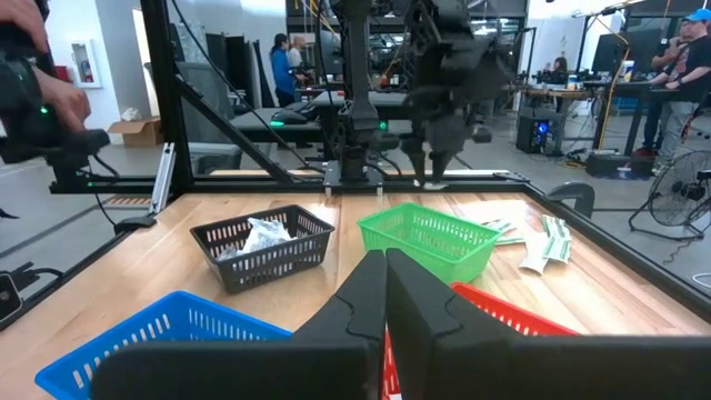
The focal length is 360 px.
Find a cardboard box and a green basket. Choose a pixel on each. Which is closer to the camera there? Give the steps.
Cardboard box: at (141, 132), depth ~ 398.6 cm
Green basket: at (450, 243), depth ~ 50.1 cm
Compare the depths: 50.1 < 398.6
Answer: green basket
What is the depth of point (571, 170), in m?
3.376
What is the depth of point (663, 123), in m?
3.022
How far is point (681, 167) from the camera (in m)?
2.412
